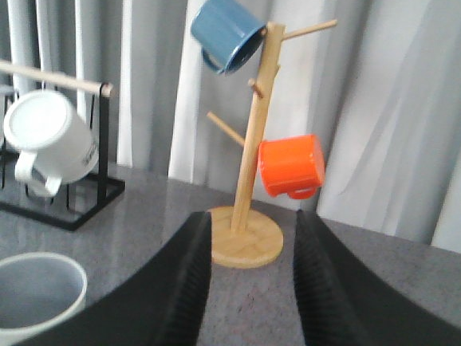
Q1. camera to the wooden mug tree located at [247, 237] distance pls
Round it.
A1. 54 centimetres

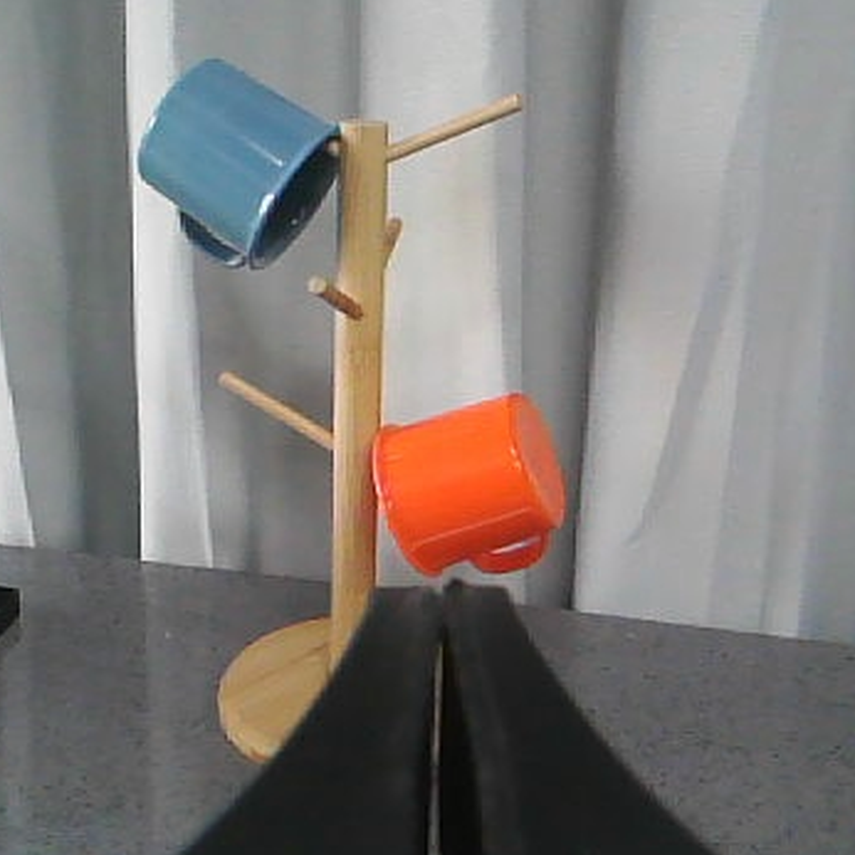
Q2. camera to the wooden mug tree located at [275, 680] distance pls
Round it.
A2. 61 centimetres

